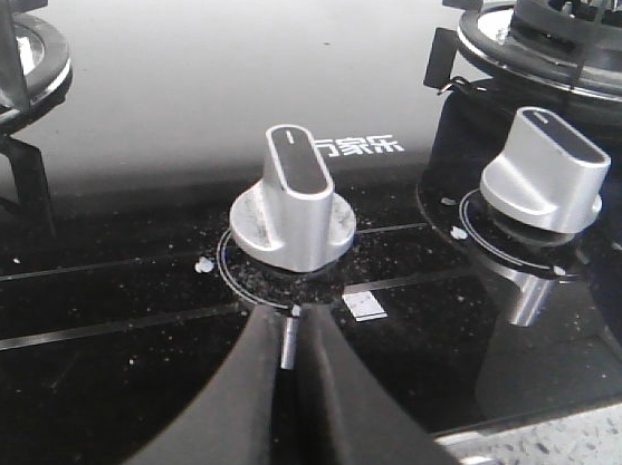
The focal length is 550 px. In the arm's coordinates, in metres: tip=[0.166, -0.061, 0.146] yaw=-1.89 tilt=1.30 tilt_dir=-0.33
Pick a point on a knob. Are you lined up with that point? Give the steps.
Knob: at (292, 222)
Going straight down, the gripper lands at: (279, 439)
Offset right in the image ≈ 0.002 m
Offset up in the image ≈ 0.053 m
Image right, in the arm's axes = (cos(yaw), sin(yaw)) = (cos(-1.89), sin(-1.89)) = (-0.314, -0.949)
Image up, in the arm's axes = (-sin(yaw), cos(yaw)) = (0.949, -0.314)
Move = offset right × image right + offset up × image up = 0.002 × (-0.314, -0.949) + 0.053 × (0.949, -0.314) = (0.050, -0.019) m
Target = tip + move = (0.166, -0.061) + (0.050, -0.019) = (0.216, -0.080) m
Length of the move = √(0.050² + (-0.019)²) = 0.053 m
Lined up (within 0.02 m)? 0.053 ≥ 0.02, so no
